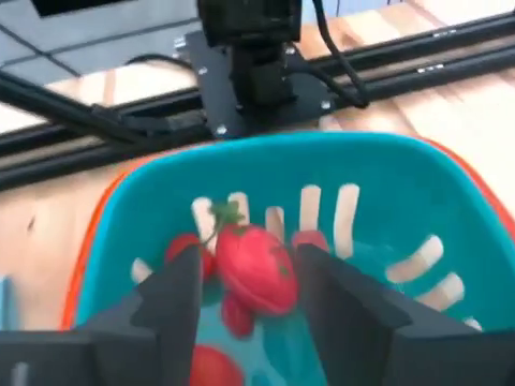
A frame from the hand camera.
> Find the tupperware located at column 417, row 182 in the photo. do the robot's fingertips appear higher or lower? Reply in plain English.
The robot's fingertips are lower in the photo.
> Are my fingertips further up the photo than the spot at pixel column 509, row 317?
Yes.
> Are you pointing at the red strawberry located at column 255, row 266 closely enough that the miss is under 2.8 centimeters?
no
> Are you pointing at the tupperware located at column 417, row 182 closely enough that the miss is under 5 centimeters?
no
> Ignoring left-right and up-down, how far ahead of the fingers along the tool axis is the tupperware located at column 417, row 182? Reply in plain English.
Looking down the gripper's axis, the fingertips are behind the tupperware located at column 417, row 182 by 0.108 meters.
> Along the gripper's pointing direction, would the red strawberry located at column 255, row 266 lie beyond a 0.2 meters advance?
no
